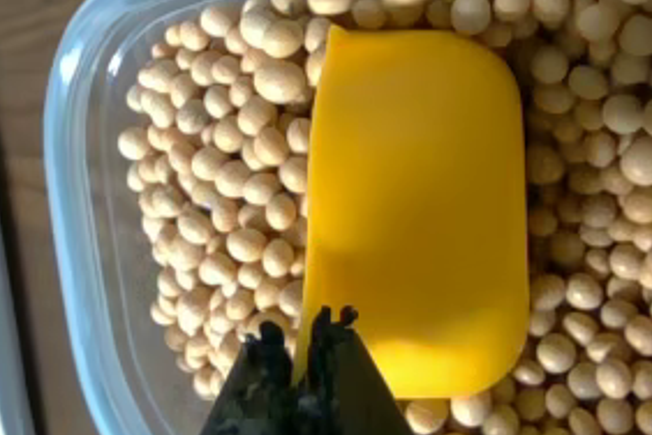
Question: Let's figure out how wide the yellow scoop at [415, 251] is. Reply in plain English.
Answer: Measured across, the yellow scoop at [415, 251] comes to 3.3 cm.

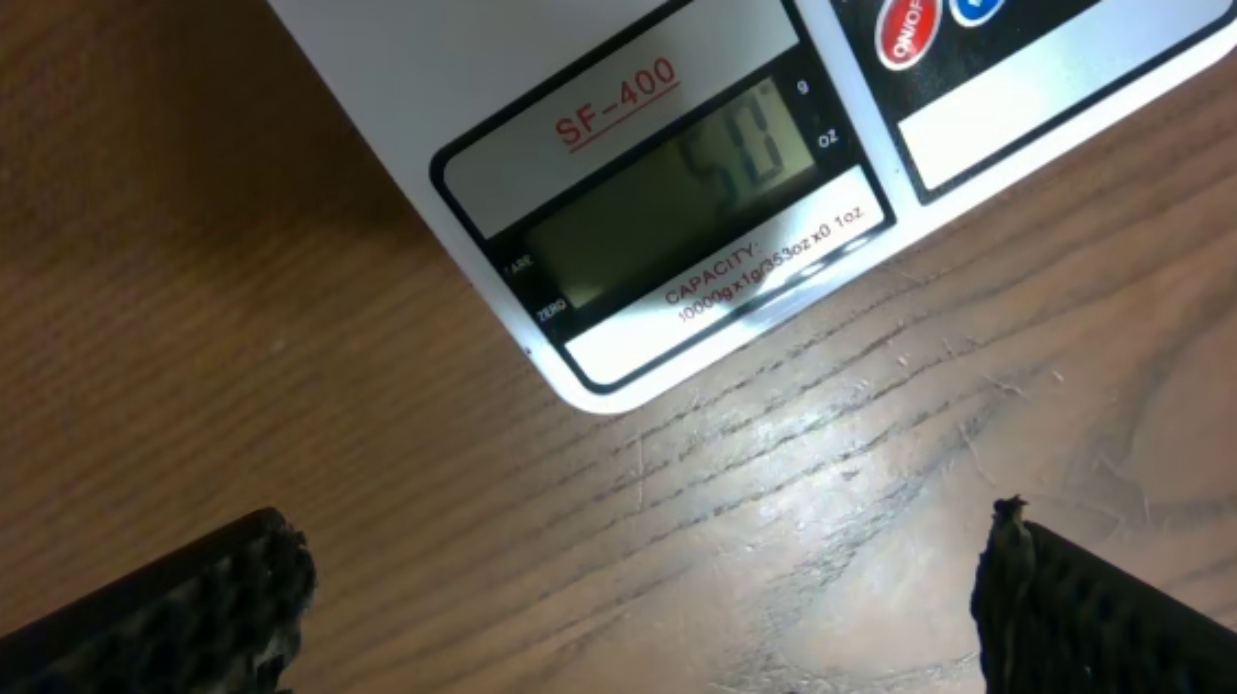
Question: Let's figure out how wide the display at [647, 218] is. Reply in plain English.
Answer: Measured across, the display at [647, 218] comes to 1.9 cm.

